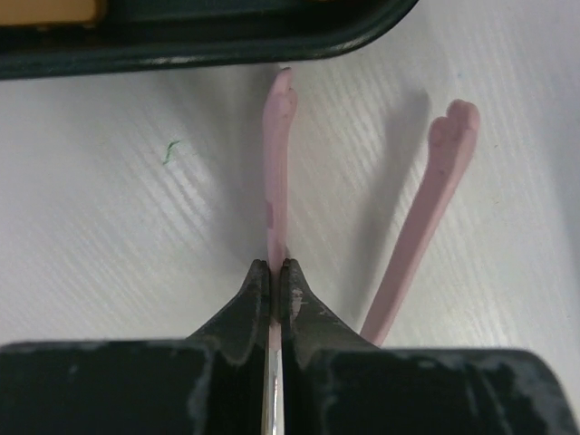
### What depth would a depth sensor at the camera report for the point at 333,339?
Around 7.8 cm.

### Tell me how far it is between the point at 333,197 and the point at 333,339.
Around 7.3 cm.

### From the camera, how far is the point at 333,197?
Around 14.4 cm.

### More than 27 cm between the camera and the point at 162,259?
No.

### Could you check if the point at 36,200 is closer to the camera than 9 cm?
No.

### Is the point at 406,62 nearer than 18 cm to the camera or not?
Yes.

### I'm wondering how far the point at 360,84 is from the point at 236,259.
Around 7.7 cm.

